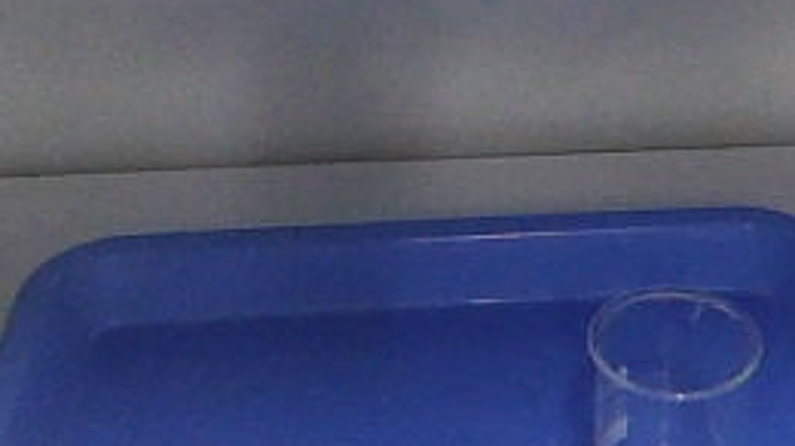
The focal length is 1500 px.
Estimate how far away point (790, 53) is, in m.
0.758
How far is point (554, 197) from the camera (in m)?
0.725
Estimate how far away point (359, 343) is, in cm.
61.2
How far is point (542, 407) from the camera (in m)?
0.582
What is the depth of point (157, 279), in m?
0.622
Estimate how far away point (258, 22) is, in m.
0.727
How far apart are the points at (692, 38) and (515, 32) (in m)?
0.089
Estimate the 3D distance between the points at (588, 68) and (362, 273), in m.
0.181
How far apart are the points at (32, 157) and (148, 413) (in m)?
0.218
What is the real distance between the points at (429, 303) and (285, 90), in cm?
16.4
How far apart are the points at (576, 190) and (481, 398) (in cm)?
16.2
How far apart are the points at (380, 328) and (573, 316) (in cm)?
8.1
